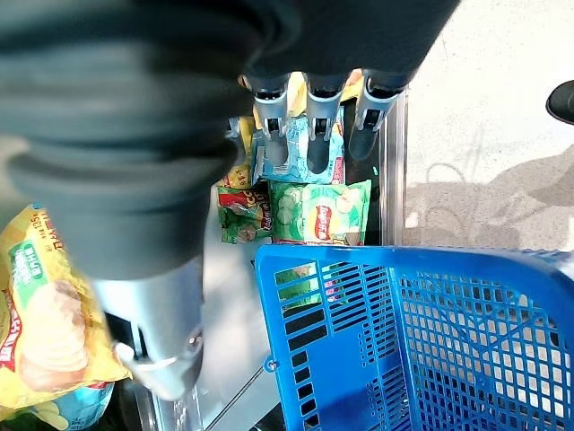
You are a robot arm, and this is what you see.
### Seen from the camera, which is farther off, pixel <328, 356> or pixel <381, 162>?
Comparing pixel <328, 356> with pixel <381, 162>, the object at greater depth is pixel <381, 162>.

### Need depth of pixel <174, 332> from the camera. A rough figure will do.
From the lens, pixel <174, 332> is about 8 cm away.

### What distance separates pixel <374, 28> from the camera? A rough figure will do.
From where the picture was taken, pixel <374, 28> is about 7 cm away.

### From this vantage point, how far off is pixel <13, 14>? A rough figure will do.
The distance between the lens and pixel <13, 14> is 4 cm.

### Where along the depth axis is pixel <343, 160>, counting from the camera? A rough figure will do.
The distance between the lens and pixel <343, 160> is 64 cm.

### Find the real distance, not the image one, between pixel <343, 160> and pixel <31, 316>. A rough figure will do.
Measured in 3D, the distance from pixel <343, 160> to pixel <31, 316> is 58 cm.

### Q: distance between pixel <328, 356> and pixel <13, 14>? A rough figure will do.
Pixel <13, 14> lies at a distance from pixel <328, 356> of about 42 cm.

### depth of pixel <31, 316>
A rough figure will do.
The depth of pixel <31, 316> is 27 cm.

